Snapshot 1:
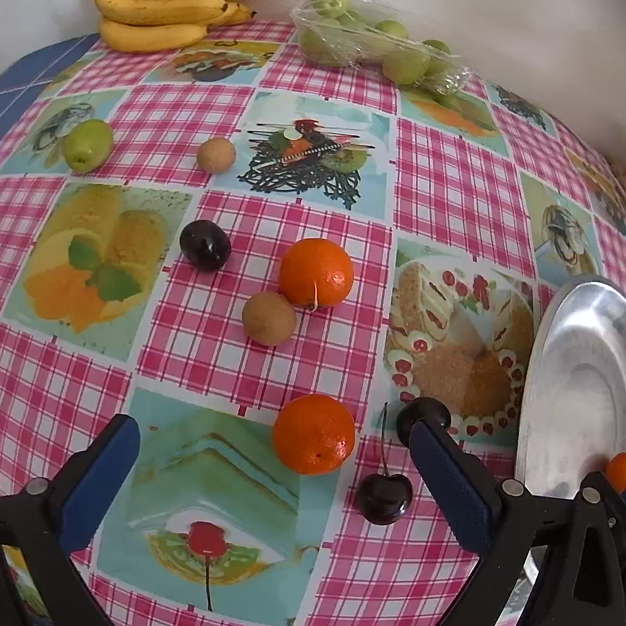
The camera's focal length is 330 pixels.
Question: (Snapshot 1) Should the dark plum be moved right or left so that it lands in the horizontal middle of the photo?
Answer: right

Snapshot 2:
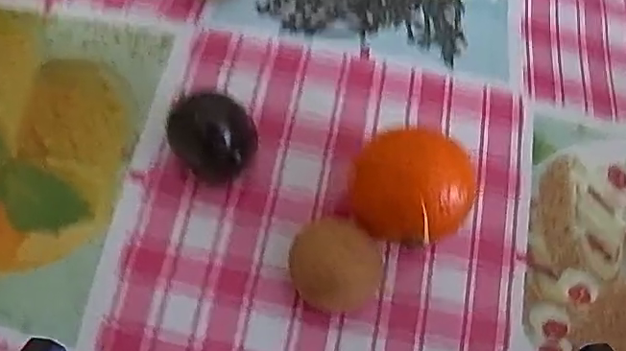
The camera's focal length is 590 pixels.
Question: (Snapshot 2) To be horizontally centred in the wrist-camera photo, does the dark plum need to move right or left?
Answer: right

